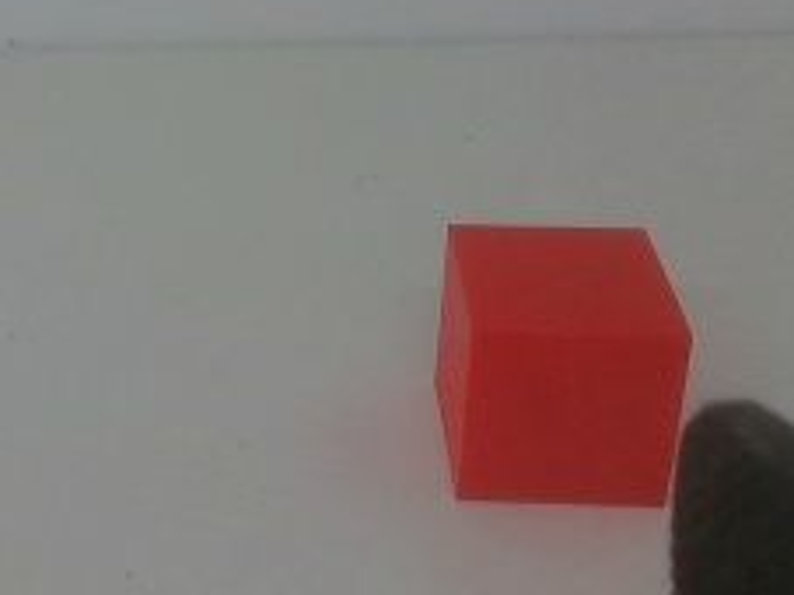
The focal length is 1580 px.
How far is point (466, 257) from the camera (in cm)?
40.2
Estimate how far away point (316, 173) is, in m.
0.56
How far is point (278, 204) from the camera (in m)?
0.54
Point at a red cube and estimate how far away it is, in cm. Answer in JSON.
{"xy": [561, 362], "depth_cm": 37.3}
